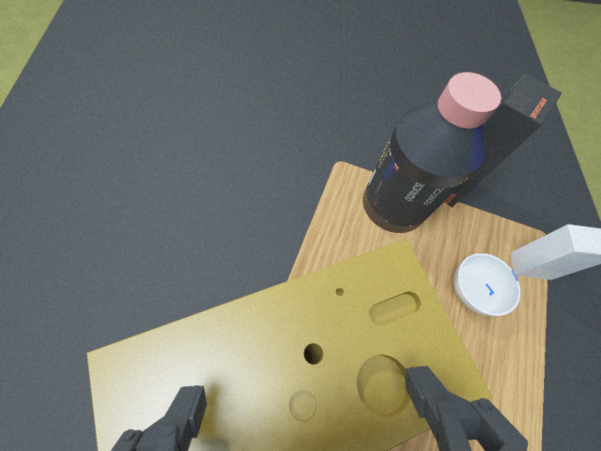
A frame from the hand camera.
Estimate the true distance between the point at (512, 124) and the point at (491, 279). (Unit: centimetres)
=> 13
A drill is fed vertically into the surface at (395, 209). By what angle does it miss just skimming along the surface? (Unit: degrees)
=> 0
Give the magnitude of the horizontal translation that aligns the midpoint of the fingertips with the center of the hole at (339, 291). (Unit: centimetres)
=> 6
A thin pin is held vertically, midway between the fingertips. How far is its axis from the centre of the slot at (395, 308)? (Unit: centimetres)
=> 7
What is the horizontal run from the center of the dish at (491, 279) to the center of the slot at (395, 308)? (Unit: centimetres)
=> 10
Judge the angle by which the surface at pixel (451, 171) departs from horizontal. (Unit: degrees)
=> 56
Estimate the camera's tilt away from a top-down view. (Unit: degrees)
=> 25
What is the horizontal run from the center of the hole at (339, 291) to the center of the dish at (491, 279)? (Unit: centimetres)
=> 13
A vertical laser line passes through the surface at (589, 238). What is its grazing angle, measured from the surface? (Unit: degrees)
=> 90
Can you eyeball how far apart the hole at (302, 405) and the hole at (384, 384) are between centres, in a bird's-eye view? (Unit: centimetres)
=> 5
